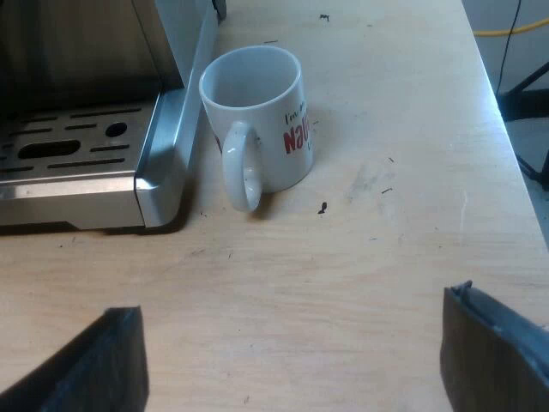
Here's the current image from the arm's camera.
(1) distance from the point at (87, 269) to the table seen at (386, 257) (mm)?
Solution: ~242 mm
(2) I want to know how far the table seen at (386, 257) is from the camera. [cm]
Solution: ~40.0 cm
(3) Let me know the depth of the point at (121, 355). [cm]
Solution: ~9.4 cm
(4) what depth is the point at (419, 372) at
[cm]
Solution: ~34.0 cm
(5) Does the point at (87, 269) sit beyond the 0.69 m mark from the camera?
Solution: No
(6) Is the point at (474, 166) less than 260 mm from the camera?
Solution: No
